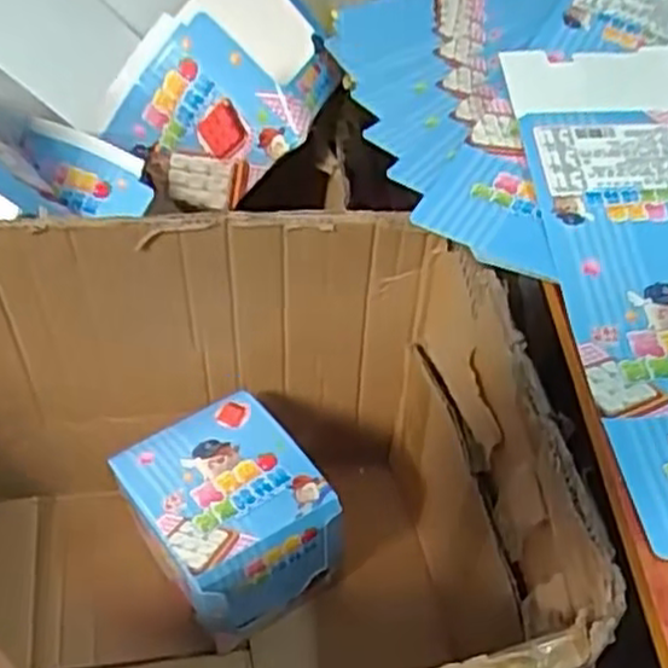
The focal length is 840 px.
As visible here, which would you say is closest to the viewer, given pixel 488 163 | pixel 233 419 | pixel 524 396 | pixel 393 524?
pixel 524 396

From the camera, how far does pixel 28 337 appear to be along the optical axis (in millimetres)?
783

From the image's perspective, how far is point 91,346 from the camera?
0.807 metres

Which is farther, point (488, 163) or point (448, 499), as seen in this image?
point (448, 499)

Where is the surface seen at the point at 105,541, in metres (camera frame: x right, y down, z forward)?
(-0.243, 0.223, 0.897)

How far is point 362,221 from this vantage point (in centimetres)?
73.7

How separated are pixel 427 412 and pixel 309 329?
0.145 meters

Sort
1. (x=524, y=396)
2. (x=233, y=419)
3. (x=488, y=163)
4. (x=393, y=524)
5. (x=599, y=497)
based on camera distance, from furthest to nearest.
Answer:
(x=393, y=524)
(x=233, y=419)
(x=488, y=163)
(x=524, y=396)
(x=599, y=497)

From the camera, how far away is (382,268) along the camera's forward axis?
77.9 cm

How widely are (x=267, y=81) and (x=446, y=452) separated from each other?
1.273 ft

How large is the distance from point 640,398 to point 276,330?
0.387 metres

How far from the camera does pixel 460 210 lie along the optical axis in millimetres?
658

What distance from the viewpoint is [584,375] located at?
21.76 inches

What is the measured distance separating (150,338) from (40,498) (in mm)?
226

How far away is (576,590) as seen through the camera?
529 millimetres

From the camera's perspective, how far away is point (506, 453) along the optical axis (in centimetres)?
65.5

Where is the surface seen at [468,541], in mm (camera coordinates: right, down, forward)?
(142, 220, 861)

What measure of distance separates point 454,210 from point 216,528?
324 millimetres

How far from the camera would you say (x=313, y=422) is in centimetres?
90.3

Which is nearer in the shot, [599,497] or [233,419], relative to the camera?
[599,497]

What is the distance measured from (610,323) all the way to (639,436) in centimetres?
9.8

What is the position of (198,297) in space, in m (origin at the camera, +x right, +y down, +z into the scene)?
(-0.120, -0.029, 0.787)

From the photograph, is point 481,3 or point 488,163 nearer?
point 488,163
